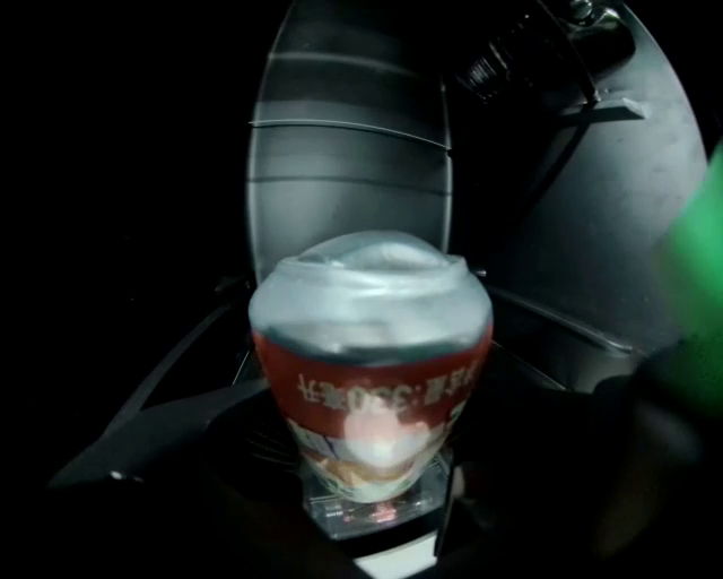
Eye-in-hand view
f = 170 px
Question: closest to cam between the surface at [409, 226] and the surface at [259, 222]?
Answer: That's the surface at [259, 222].

Question: Is it more than 0.5 metres from the camera to the surface at [397, 198]? True or false?
Answer: false

Question: I want to know how far the surface at [253, 277] is from the camera.
Answer: Its depth is about 0.19 metres.

Question: How long would a straight line from the surface at [397, 198] to the surface at [259, 222] be?
Answer: They're about 0.18 metres apart.

